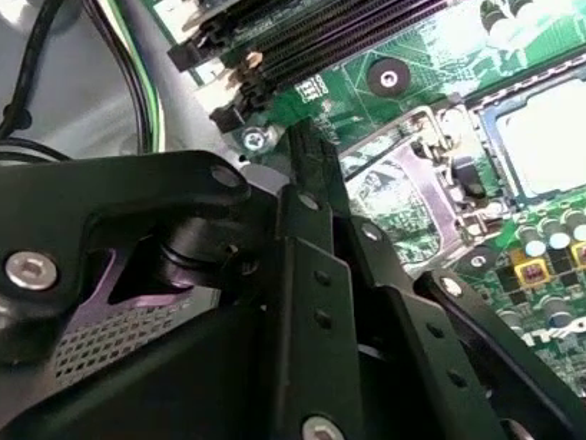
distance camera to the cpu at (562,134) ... 16.1cm
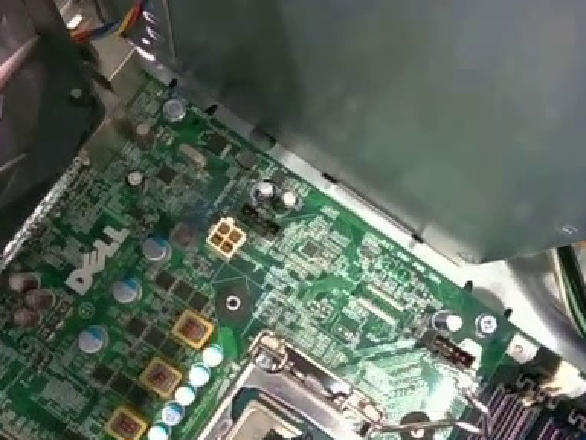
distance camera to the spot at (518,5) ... 9.8cm
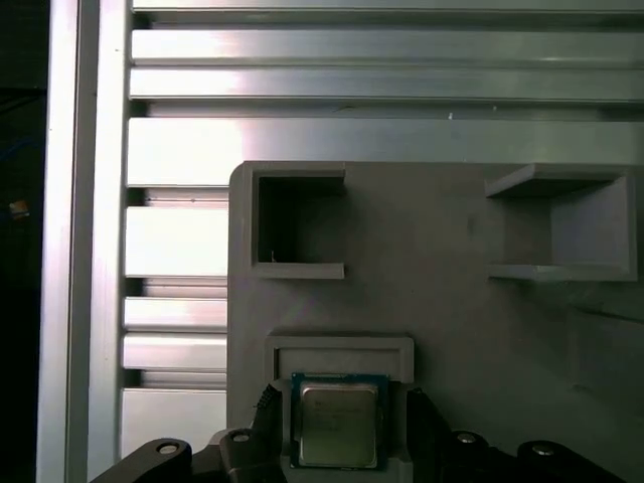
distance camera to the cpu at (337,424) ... 15.1cm
